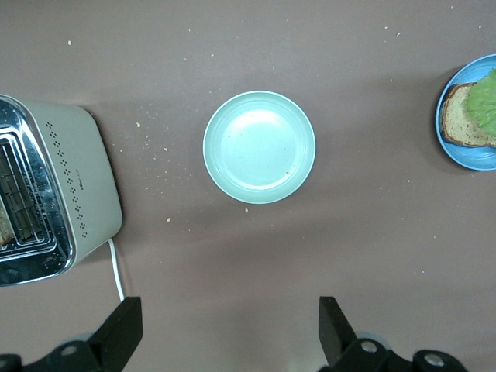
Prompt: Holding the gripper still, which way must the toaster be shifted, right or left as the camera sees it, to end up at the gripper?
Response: Right

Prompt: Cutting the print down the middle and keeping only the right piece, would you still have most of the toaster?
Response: No

